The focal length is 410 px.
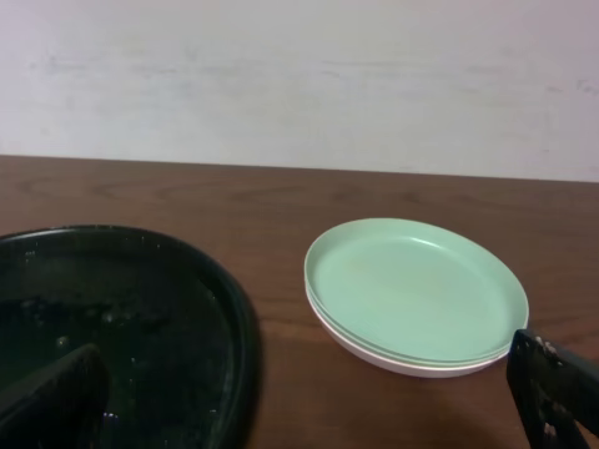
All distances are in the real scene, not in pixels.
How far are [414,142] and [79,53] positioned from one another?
48.8 centimetres

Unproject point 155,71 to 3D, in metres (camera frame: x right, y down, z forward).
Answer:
(-0.201, -0.213, 0.560)

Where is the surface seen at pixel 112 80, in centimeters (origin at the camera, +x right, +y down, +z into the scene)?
(-26.6, -20.6, 57.1)

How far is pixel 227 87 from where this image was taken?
1.846ft

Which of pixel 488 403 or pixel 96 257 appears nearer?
pixel 488 403

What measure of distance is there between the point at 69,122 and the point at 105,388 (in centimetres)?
62.6

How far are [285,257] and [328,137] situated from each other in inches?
9.46

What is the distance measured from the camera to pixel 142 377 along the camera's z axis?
284 millimetres

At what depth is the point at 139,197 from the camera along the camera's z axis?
0.53 m

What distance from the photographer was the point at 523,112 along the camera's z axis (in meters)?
0.55

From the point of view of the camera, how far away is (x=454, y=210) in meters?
0.51

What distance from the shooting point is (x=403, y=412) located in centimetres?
26.8

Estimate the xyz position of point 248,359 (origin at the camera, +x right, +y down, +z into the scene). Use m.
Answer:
(-0.036, 0.097, 0.291)

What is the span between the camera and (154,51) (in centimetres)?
54.6

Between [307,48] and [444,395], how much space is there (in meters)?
0.44

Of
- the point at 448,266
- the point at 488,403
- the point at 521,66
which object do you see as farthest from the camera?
the point at 521,66

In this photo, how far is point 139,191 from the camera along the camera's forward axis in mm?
542

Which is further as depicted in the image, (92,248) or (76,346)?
(92,248)

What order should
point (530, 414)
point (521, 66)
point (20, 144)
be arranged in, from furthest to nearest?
point (20, 144), point (521, 66), point (530, 414)

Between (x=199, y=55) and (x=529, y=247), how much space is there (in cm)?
47.3

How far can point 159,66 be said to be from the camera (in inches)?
21.86

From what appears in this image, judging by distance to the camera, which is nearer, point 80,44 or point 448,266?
point 448,266
